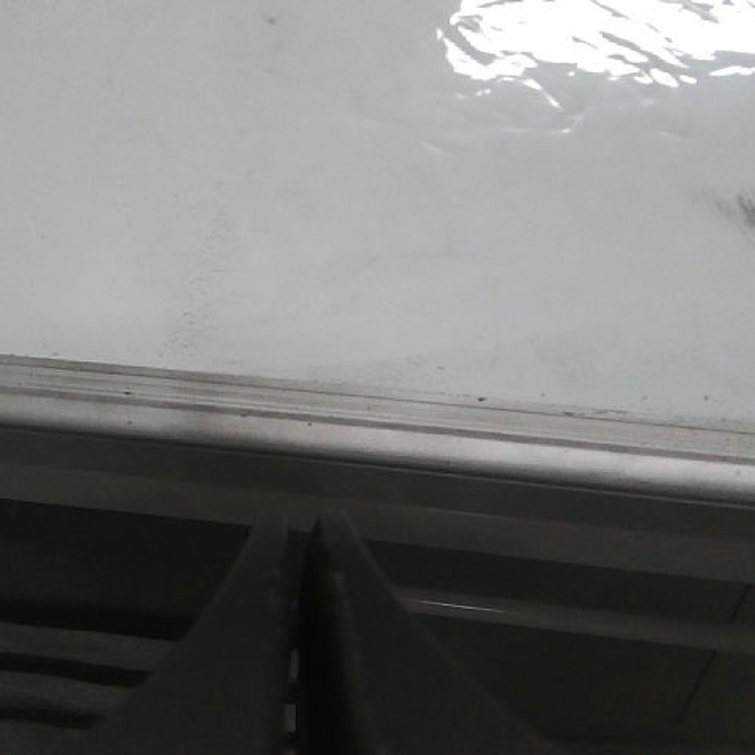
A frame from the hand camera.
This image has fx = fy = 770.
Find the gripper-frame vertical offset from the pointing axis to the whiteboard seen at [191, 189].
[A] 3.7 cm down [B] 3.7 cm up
B

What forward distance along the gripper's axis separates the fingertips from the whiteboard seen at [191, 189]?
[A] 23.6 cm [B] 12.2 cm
B

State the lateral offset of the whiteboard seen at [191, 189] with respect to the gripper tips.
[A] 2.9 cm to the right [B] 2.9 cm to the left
B

